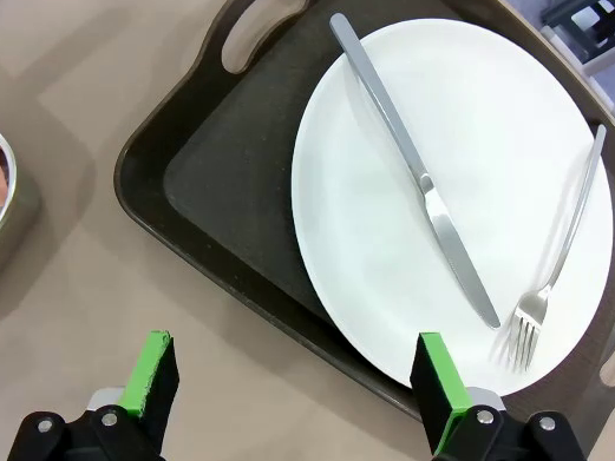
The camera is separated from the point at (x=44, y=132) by 22.8 cm.
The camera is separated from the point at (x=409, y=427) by 25.6 cm.
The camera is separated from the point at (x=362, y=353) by 22.7 cm.
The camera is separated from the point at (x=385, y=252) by 24.7 cm.
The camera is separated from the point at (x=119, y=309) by 22.8 cm.
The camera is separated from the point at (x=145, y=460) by 7.9 cm.
